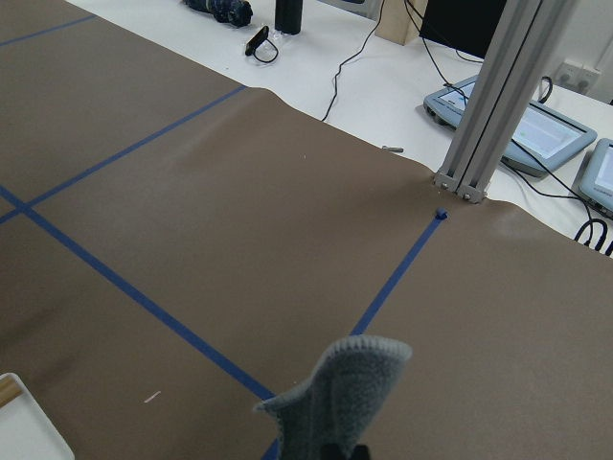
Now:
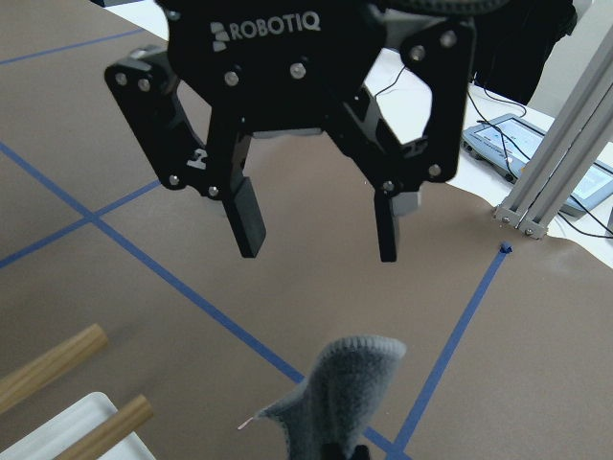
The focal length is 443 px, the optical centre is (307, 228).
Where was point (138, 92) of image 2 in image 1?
moved
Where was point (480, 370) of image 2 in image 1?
[395, 336]
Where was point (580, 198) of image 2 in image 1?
[542, 158]
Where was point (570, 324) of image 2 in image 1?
[497, 287]
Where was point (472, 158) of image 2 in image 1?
[436, 124]
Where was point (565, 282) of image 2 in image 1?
[499, 245]
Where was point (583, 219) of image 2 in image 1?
[546, 180]
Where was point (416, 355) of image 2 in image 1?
[331, 324]
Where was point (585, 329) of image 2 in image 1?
[513, 291]
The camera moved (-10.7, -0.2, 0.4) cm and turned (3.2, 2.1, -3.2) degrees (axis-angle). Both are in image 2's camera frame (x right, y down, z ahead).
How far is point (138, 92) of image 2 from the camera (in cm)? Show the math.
Same point in image 1: it moved, so can't triangulate
Depth by eye ≈ 17.6 cm
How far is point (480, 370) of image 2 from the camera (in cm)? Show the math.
Same point in image 1: (395, 336)
Lens distortion: small
Corrected for the turn = (395, 336) rotated by (-3.2, -2.1, 3.2) degrees = (373, 366)
Shift in x = 373 - 480 = -107 px
Pixels from centre = 373 - 307 = 66 px
Depth = (focal length * move right - pixels from centre * move ahead) / shift = (443 * (-10.7) - 66 * 0.4) / (-107) = (-4740.1 - 26.4) / (-107) = -4766.5 / (-107) = 44.5 cm
